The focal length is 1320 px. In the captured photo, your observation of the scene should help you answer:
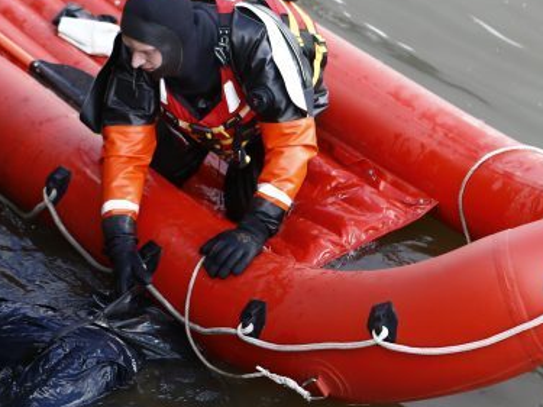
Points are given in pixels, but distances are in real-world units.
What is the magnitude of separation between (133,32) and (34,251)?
3.61 feet

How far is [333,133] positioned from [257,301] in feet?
3.25

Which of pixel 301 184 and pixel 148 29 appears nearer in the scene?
pixel 148 29

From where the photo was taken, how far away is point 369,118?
4.68 m

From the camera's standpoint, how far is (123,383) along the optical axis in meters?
3.94

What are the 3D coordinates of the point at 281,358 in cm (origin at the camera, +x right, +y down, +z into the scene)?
(3, 46, 401)

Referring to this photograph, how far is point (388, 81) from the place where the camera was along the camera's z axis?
4717mm

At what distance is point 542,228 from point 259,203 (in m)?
0.84

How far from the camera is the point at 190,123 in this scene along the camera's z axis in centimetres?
424

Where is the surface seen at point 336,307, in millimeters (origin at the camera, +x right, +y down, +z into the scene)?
(187, 302, 3912)

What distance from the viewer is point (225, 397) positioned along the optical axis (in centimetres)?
407

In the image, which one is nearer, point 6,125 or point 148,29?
point 148,29

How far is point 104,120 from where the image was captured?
4.12 m

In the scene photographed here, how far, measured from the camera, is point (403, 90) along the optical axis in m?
4.70

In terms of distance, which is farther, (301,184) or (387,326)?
(301,184)

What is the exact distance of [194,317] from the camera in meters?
4.11

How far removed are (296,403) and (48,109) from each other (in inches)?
53.1

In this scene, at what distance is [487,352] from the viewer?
3752 mm

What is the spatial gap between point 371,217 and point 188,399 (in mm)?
903

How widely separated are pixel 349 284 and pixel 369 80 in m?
1.03

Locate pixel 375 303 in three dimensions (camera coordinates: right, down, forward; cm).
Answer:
(29, 28, 386)
